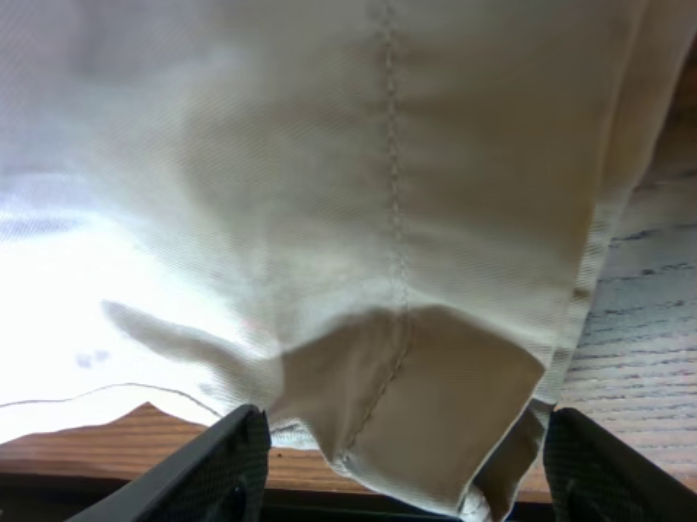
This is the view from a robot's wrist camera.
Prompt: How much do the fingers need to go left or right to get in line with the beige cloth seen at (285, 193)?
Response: The horizontal offset in the image from the tool tip to the beige cloth seen at (285, 193) is 0.020 m left.

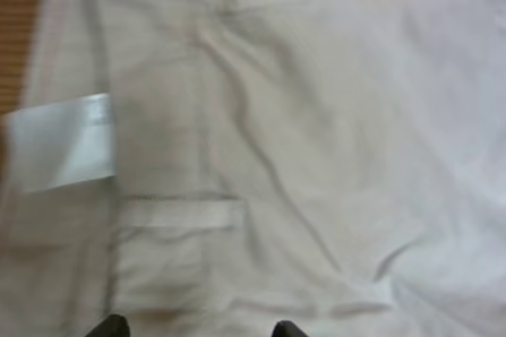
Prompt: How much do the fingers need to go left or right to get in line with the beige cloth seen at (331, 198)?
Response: The horizontal offset in the image from the tool tip to the beige cloth seen at (331, 198) is 0.067 m right.

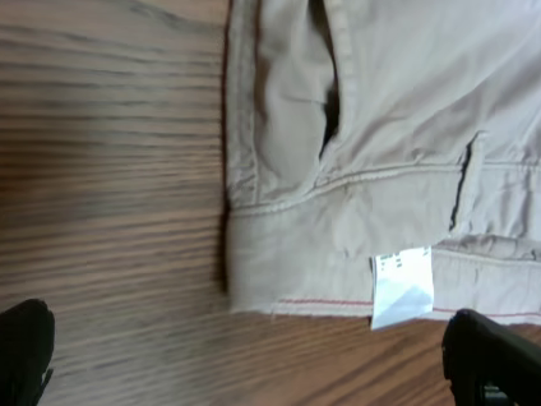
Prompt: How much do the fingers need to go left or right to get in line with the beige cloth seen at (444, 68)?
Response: The horizontal offset in the image from the tool tip to the beige cloth seen at (444, 68) is 0.099 m right.

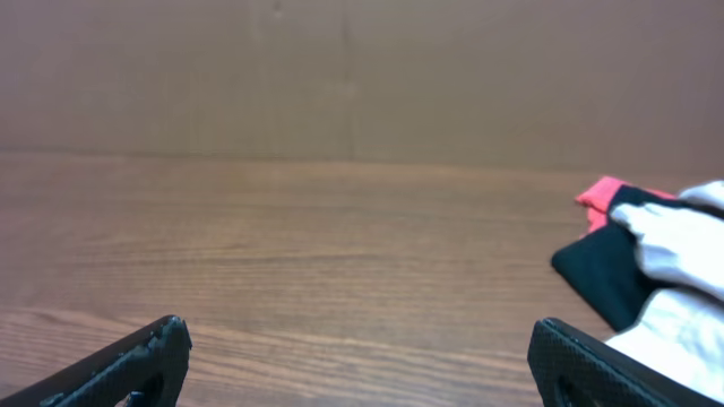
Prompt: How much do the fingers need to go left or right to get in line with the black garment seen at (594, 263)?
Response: The horizontal offset in the image from the tool tip to the black garment seen at (594, 263) is 0.232 m right.

